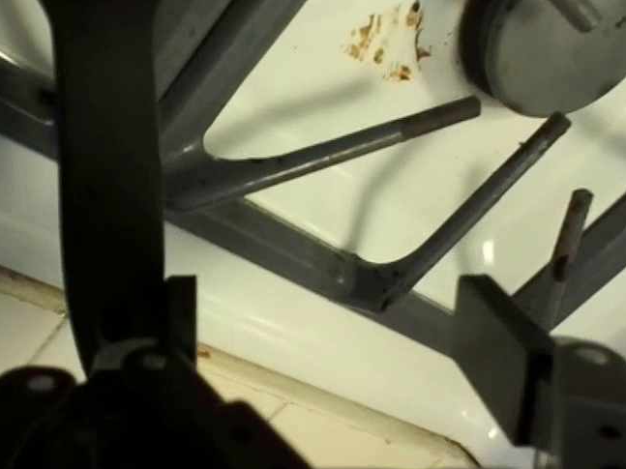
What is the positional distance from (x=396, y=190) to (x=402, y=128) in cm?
7.7

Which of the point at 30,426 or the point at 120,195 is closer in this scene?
the point at 30,426

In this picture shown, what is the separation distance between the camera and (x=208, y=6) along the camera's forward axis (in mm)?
198

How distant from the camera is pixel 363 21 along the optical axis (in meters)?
0.255

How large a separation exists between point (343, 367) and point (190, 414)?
0.755ft

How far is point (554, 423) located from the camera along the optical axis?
0.346 feet

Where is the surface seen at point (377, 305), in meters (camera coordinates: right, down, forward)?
(0.024, 0.027, 0.278)

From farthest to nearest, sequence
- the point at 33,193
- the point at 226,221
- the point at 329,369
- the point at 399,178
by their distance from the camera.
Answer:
the point at 329,369
the point at 399,178
the point at 226,221
the point at 33,193

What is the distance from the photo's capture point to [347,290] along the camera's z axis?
28.9 centimetres

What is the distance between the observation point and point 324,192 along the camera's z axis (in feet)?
0.927

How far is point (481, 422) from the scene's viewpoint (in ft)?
1.271

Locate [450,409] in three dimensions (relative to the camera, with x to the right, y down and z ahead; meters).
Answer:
(0.067, 0.088, 0.372)

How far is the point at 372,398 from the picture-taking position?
0.346 m

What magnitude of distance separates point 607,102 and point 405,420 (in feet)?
0.567

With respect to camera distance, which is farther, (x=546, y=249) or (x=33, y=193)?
(x=546, y=249)

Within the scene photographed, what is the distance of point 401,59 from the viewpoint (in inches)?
10.55

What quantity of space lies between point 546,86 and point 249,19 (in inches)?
4.66

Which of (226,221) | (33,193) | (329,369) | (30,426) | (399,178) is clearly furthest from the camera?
(329,369)

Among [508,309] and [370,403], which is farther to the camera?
[370,403]

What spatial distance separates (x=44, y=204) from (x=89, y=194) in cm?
9.5

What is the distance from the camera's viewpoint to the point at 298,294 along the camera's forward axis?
287 mm

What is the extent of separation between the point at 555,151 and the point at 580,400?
8.64 inches

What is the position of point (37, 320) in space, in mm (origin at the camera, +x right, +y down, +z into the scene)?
(-97, 31, 240)
